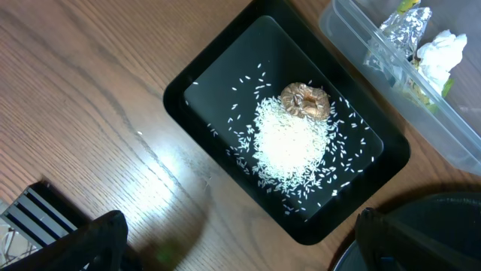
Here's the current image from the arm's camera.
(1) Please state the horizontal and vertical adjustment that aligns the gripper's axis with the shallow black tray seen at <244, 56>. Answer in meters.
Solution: Move the gripper 0.003m to the right and 0.025m up.
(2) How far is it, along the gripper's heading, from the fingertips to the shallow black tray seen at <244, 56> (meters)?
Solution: Close to 0.258m.
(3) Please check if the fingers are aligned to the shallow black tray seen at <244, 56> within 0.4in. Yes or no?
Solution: no
